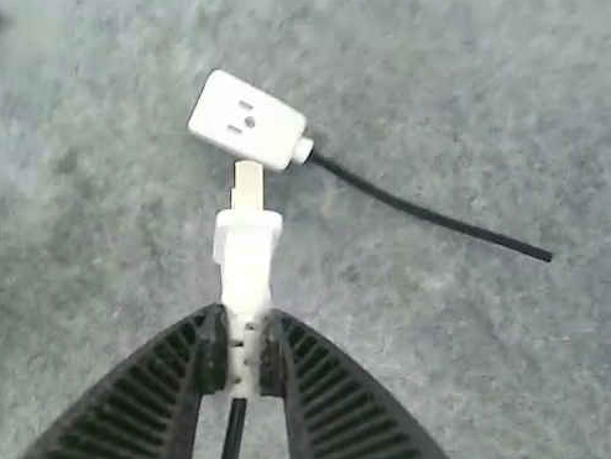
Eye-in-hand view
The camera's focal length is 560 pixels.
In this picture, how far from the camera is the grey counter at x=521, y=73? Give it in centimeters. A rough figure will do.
29 centimeters
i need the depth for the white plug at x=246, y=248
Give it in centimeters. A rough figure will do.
14 centimeters
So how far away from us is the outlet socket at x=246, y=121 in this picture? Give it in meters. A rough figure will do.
0.26 meters
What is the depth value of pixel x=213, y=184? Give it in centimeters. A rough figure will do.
27 centimeters
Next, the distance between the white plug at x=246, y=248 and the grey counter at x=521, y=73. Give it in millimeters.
210 millimeters
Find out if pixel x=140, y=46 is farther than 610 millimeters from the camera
Nope
